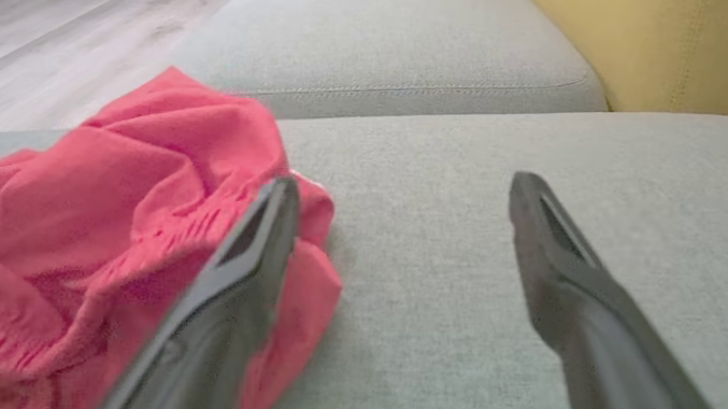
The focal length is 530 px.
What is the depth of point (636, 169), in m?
0.348
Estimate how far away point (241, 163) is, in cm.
16.7
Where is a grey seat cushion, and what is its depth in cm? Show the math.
Position in the image: (379, 27)
Opposite edges: (194, 30), (551, 22)
Apparent size = √((551 − 194)² + (30 − 22)²) = 357 px
Actual size ≈ 50.3 cm
Distance from the camera = focal length × actual size / apparent size = 530 × 50.3 / 357 = 74.7 cm
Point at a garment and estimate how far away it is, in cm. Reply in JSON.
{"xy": [20, 280], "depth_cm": 16.4}
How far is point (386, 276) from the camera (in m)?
0.250
